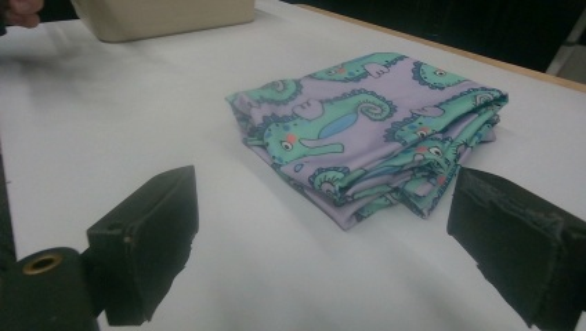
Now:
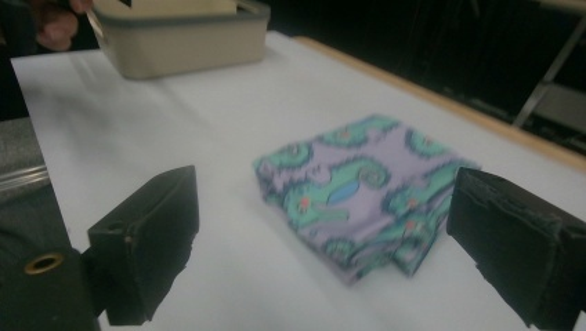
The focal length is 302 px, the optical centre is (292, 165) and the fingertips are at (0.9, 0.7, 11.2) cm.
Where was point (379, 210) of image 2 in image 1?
[382, 141]
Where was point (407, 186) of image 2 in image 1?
[416, 116]
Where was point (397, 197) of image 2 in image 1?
[404, 127]
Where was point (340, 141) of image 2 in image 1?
[335, 76]
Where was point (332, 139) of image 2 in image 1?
[325, 76]
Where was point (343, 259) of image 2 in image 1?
[335, 191]
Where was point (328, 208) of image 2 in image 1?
[319, 143]
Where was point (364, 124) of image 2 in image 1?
[363, 61]
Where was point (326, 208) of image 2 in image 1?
[317, 143]
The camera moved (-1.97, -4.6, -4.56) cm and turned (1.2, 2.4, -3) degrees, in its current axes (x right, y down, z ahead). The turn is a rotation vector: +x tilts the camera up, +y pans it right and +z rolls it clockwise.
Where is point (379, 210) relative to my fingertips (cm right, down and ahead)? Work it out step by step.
Same point in image 1: (382, 141)
Lens distortion: small
With the camera's turn undone = (382, 141) rotated by (-1.2, -2.4, 3) degrees = (369, 152)
Disparity in y = 152 - 210 = -58 px
Pixels from centre = 152 - 165 = -13 px
Depth = (focal length · move down - pixels from centre · move ahead) / disparity = (302 · (-4.6) - (-13) · (-4.56)) / (-58) = (-1389.2 - 59.28) / (-58) = -1448.48 / (-58) = 25.0 cm
Right of the camera = (x - centre x) · depth / focal length = (379 - 292) · 25.0 / 302 = 7.2 cm
Down from the camera = (y - centre y) · depth / focal length = (210 - 165) · 25.0 / 302 = 3.7 cm
Offset = (right, down, depth) - fingertips = (7.2, 3.7, 25.0) - (0.9, 0.7, 11.2) = (6.3, 3.0, 13.8) cm
Would the fingertips close on that exact spot? no
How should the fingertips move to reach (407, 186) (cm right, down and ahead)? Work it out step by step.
Same point in image 1: (416, 116)
Lens distortion: small
With the camera's turn undone = (416, 116) rotated by (-1.2, -2.4, 3) degrees = (403, 129)
Disparity in y = 129 - 186 = -57 px
Pixels from centre = 129 - 165 = -36 px
Depth = (focal length · move down - pixels from centre · move ahead) / disparity = (302 · (-4.6) - (-36) · (-4.56)) / (-57) = (-1389.2 - 164.16) / (-57) = -1553.36 / (-57) = 27.3 cm
Right of the camera = (x - centre x) · depth / focal length = (407 - 292) · 27.3 / 302 = 10.4 cm
Down from the camera = (y - centre y) · depth / focal length = (186 - 165) · 27.3 / 302 = 1.9 cm
Offset = (right, down, depth) - fingertips = (10.4, 1.9, 27.3) - (0.9, 0.7, 11.2) = (9.5, 1.2, 16.1) cm
Would the fingertips close on that exact spot? no
